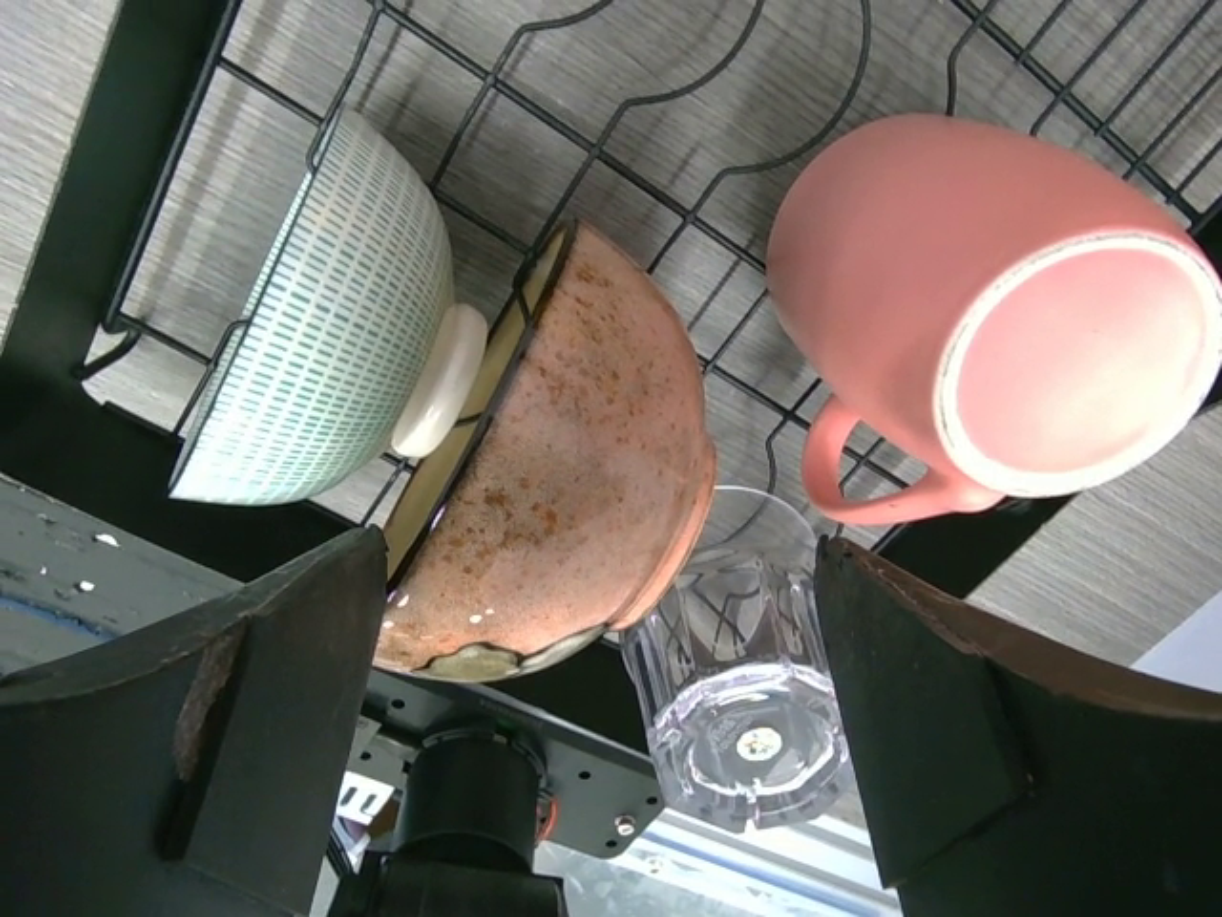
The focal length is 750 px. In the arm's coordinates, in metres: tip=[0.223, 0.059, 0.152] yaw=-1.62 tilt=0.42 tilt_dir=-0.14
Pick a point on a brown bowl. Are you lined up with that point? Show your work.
Brown bowl: pixel (548, 524)
Going straight down, the gripper lands at: (597, 491)
Offset right in the picture ≈ -0.012 m
Offset up in the picture ≈ -0.006 m
Picture right, in the arm's axes = (cos(yaw), sin(yaw)) = (cos(-1.62), sin(-1.62)) = (-0.049, -0.999)
Picture up, in the arm's axes = (-sin(yaw), cos(yaw)) = (0.999, -0.049)
Move = offset right × picture right + offset up × picture up = -0.012 × (-0.049, -0.999) + (-0.006) × (0.999, -0.049) = (-0.005, 0.012) m
New position = tip + move = (0.223, 0.059) + (-0.005, 0.012) = (0.218, 0.071) m
Distance to move = √((-0.005)² + 0.012²) = 0.013 m
Lined up (within 0.02 m)? 0.013 < 0.02, so yes
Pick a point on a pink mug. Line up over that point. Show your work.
Pink mug: pixel (995, 304)
Going straight down, the gripper lands at: (597, 491)
Offset right in the picture ≈ 0.080 m
Offset up in the picture ≈ 0.045 m
Picture right, in the arm's axes = (cos(yaw), sin(yaw)) = (cos(-1.62), sin(-1.62)) = (-0.049, -0.999)
Picture up, in the arm's axes = (-sin(yaw), cos(yaw)) = (0.999, -0.049)
Move = offset right × picture right + offset up × picture up = 0.080 × (-0.049, -0.999) + 0.045 × (0.999, -0.049) = (0.041, -0.082) m
New position = tip + move = (0.223, 0.059) + (0.041, -0.082) = (0.264, -0.023) m
Distance to move = √(0.041² + (-0.082)²) = 0.092 m
Lined up before moving (within 0.02 m)? 0.092 ≥ 0.02, so no
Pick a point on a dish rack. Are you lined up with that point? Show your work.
Dish rack: pixel (1114, 81)
Going straight down, the gripper lands at: (597, 491)
Offset right in the picture ≈ 0.161 m
Offset up in the picture ≈ 0.087 m
Picture right, in the arm's axes = (cos(yaw), sin(yaw)) = (cos(-1.62), sin(-1.62)) = (-0.049, -0.999)
Picture up, in the arm's axes = (-sin(yaw), cos(yaw)) = (0.999, -0.049)
Move = offset right × picture right + offset up × picture up = 0.161 × (-0.049, -0.999) + 0.087 × (0.999, -0.049) = (0.079, -0.165) m
New position = tip + move = (0.223, 0.059) + (0.079, -0.165) = (0.302, -0.106) m
Distance to move = √(0.079² + (-0.165)²) = 0.183 m
Lined up (within 0.02 m)? 0.183 ≥ 0.02, so no
